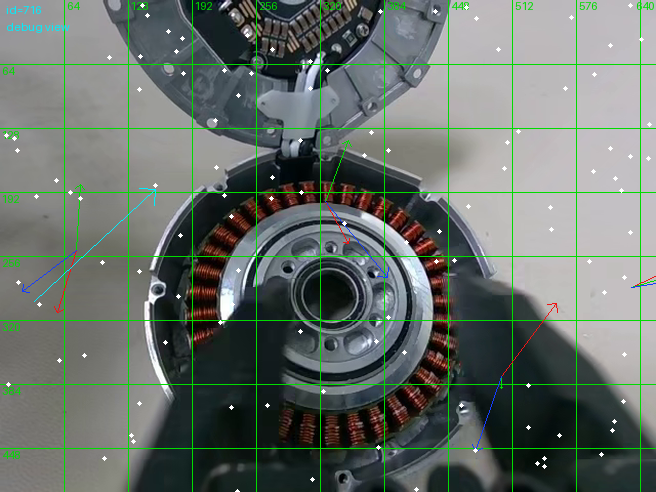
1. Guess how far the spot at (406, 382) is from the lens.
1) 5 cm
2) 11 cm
2
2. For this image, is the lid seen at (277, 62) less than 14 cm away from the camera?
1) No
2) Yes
2
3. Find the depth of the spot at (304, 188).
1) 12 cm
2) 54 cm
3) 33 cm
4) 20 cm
1
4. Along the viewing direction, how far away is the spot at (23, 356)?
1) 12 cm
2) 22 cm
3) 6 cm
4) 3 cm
1
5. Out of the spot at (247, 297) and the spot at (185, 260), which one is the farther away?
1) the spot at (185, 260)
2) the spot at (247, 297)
1
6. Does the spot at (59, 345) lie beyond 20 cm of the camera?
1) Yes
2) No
2
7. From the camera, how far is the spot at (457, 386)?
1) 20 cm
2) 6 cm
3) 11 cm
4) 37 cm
3
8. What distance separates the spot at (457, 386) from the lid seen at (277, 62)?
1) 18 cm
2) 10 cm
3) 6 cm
2
